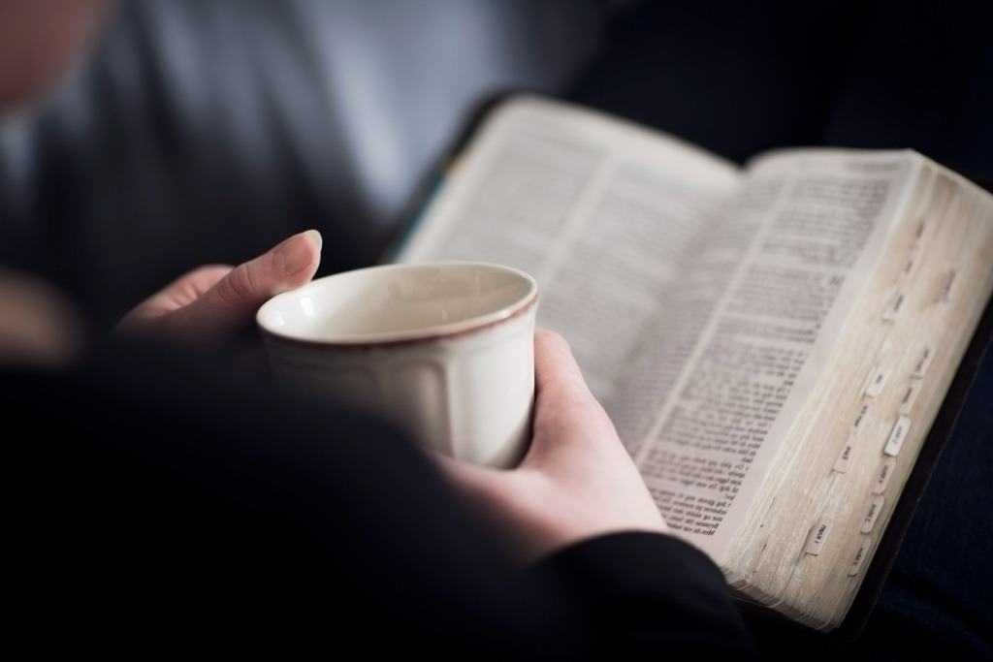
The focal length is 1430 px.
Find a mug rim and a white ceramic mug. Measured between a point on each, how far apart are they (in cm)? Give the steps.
Mug rim: at (406, 333), depth ≈ 41.7 cm
White ceramic mug: at (419, 349), depth ≈ 42.0 cm
Offset in the image plane ≈ 0.6 cm
Depth offset = 42.0 - 41.7 = 0.3 cm
Distance = √(offset in the image plane² + depth offset²) = √(0.6² + 0.3²) = 0.7 cm
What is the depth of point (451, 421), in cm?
44.1
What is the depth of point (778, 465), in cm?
55.8
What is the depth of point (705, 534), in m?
0.55
